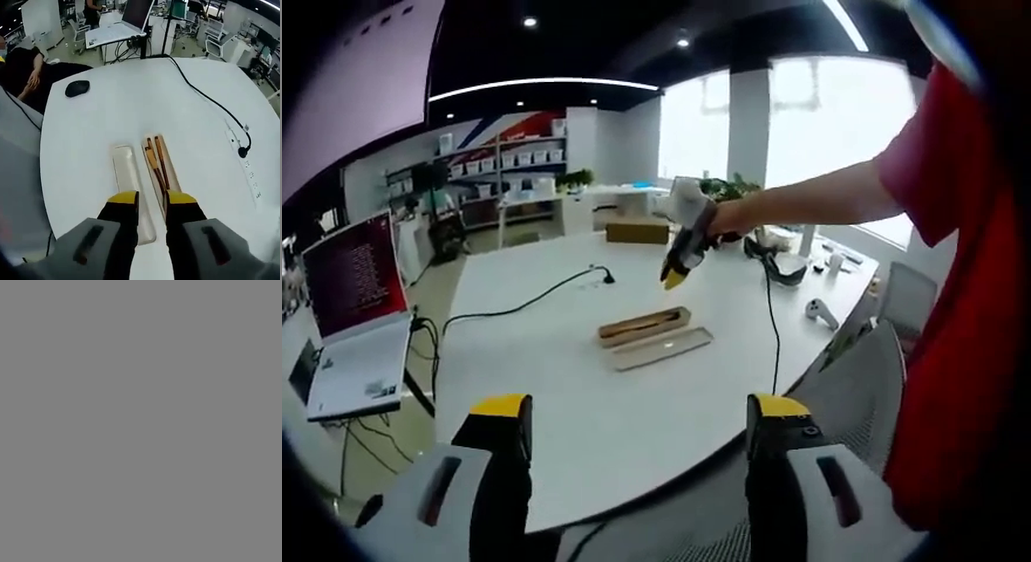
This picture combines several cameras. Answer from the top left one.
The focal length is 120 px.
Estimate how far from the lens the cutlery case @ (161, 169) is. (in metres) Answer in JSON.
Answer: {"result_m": 0.27}
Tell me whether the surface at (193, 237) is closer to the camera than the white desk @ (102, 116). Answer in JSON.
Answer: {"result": true}
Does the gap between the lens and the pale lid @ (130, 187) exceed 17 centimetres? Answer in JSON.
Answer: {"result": true}
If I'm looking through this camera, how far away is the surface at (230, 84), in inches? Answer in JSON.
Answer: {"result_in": 18}
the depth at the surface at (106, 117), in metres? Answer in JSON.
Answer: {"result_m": 0.34}
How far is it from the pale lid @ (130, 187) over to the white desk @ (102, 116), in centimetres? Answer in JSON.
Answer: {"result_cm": 21}
